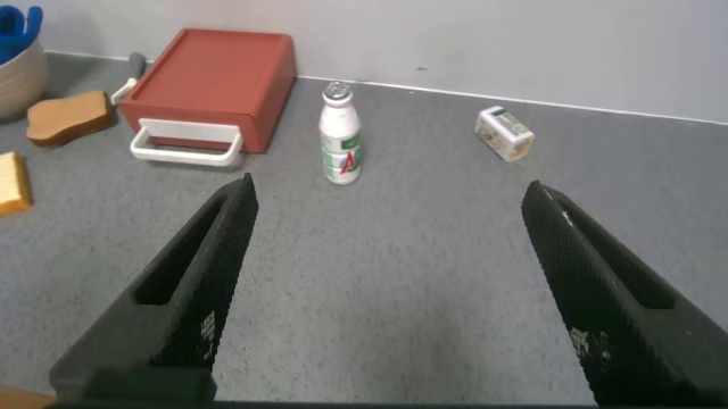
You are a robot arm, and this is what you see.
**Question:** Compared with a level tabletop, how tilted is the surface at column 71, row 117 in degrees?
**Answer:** 3°

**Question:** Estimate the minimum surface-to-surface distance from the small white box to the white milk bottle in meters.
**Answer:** 0.200 m

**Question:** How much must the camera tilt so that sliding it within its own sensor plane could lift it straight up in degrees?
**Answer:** 52°

